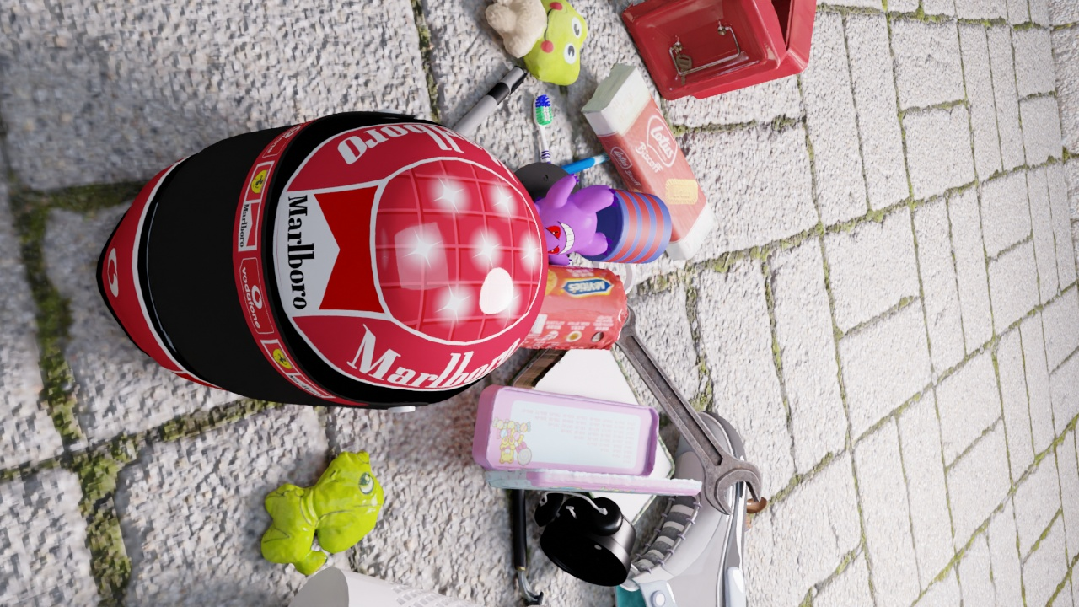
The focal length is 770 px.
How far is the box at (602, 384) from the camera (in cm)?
78.1
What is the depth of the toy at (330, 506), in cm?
59.2
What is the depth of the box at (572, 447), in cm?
68.7
